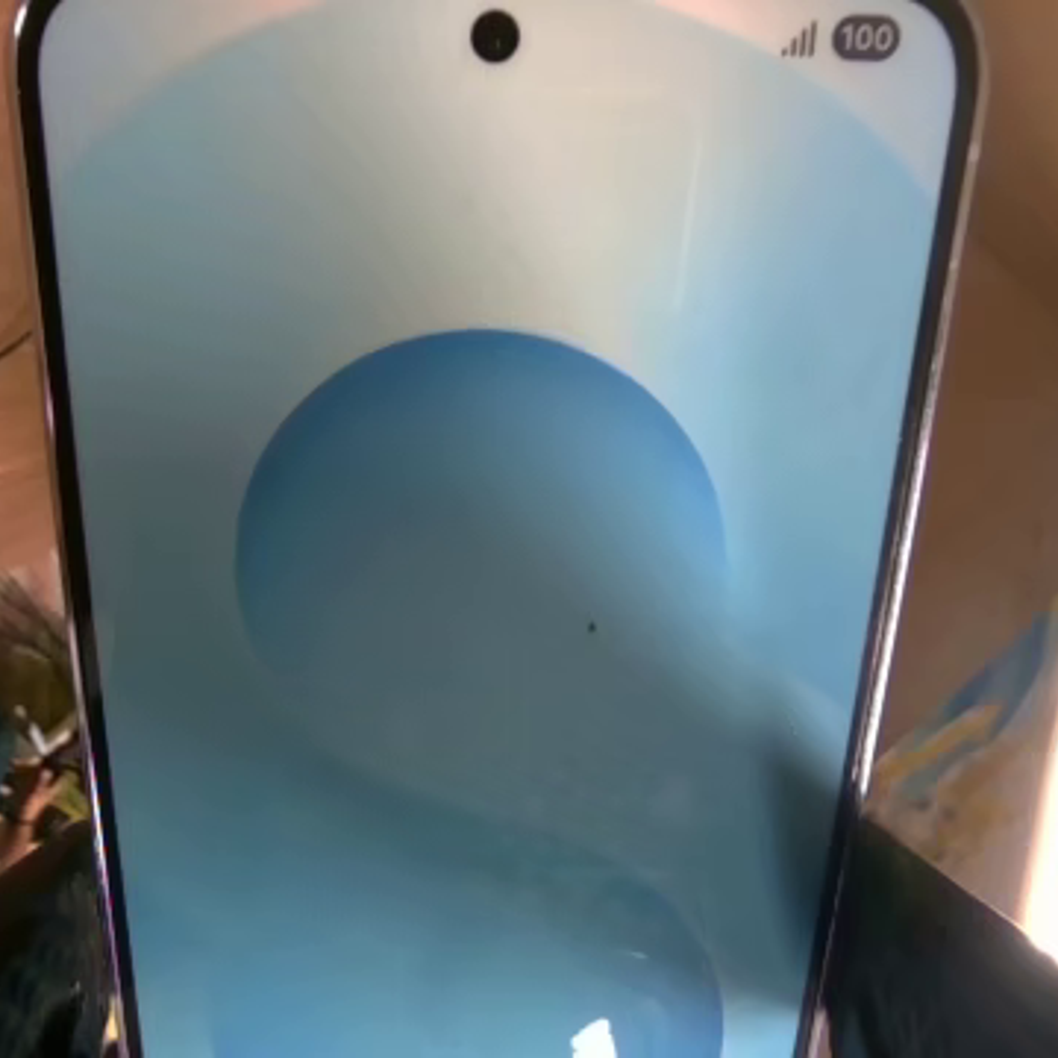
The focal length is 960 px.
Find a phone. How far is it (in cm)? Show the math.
Pixel: (498, 260)
Edge pixels: (63, 529), (906, 529)
Apparent size = 906 - 63 = 843 px
True size ≈ 7.2 cm
Distance = focal length · true size / apparent size = 960 · 7.2 / 843 = 8.2 cm
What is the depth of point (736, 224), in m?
0.075
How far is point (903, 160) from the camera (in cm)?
7.3
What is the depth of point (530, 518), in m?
0.082
